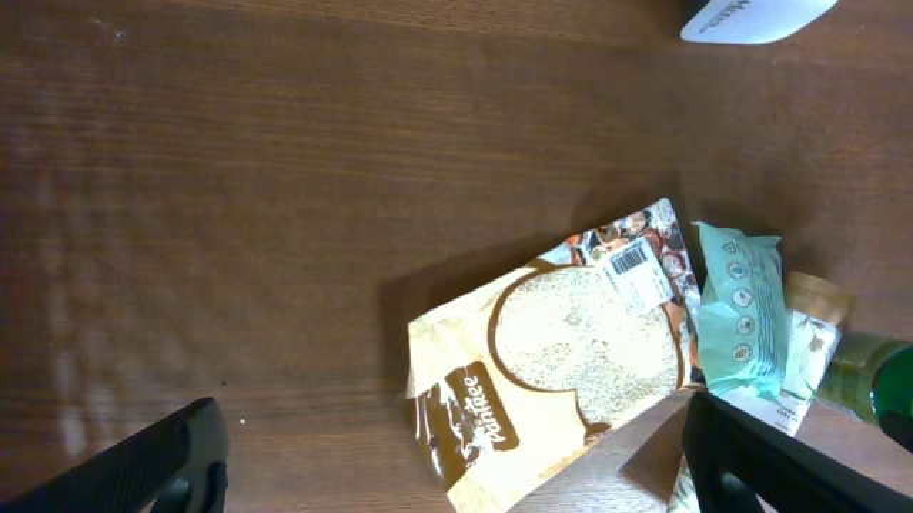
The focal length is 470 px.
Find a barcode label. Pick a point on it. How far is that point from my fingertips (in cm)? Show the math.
Where the fingertips would meet: at (453, 421), depth ≈ 9.5 cm
Barcode label: at (632, 257), depth ≈ 33.2 cm
Forward = object depth − fingertip depth = 33.2 − 9.5 = 23.7 cm
Right of the fingertips ≈ 12.6 cm
Down from the fingertips ≈ -3.4 cm
Distance = √(forward² + right² + down²) = √(23.7² + 12.6² + (-3.4)²) = 27.1 cm
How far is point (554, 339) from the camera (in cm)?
32.5
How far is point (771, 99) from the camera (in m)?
0.360
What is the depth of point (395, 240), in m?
0.322
